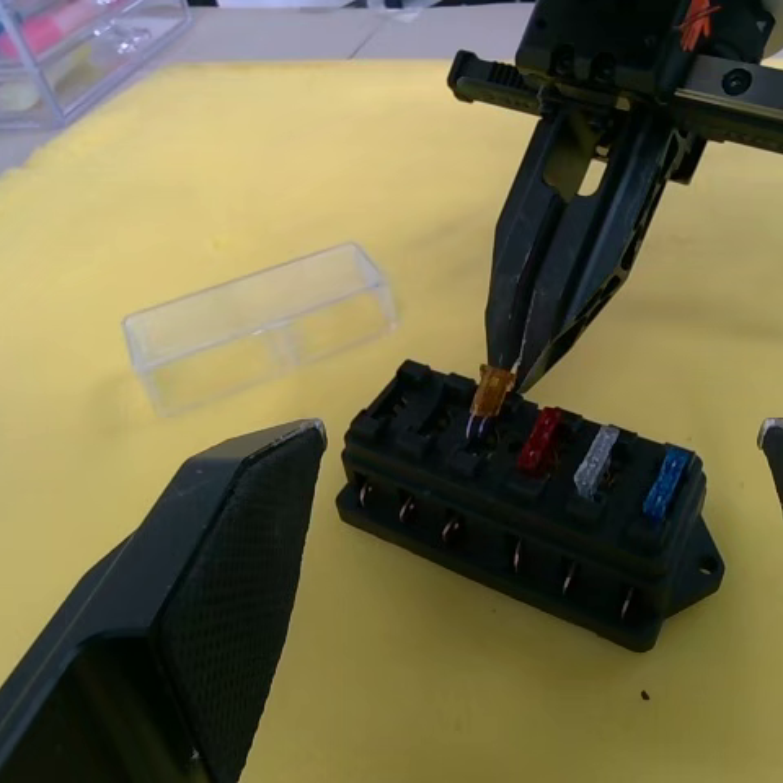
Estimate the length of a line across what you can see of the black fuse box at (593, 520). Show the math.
Actual size ≈ 10.8 cm
Endpoints: (358, 416), (722, 578)
Apparent size = sqrt((722 - 358)^2 + (578 - 416)^2) = 398 px
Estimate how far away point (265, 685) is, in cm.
7.8
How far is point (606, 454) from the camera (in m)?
0.17
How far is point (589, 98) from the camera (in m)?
0.16
